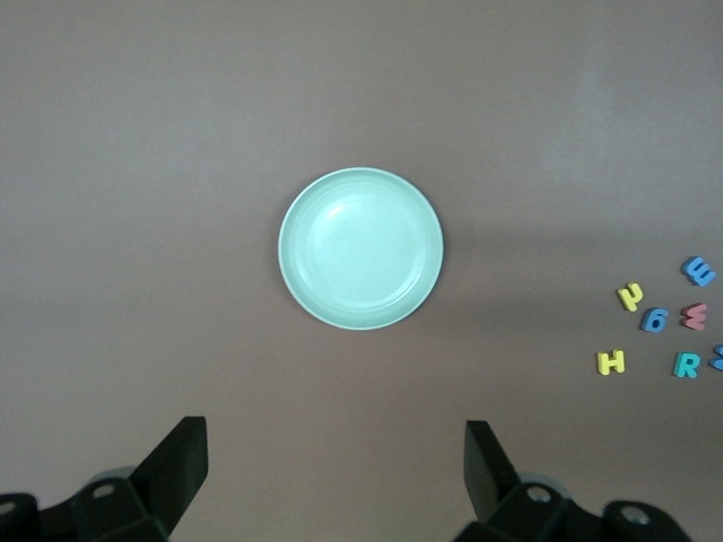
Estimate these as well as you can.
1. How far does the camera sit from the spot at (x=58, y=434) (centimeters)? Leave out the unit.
60.7
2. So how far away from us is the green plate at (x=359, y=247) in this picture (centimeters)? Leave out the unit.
55.3
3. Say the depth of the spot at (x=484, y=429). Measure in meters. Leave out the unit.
0.139
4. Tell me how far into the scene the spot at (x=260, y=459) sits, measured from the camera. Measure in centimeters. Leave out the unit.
61.5
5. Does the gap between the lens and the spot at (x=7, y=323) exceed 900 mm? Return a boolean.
false
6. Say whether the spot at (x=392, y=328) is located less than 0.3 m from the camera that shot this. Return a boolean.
false
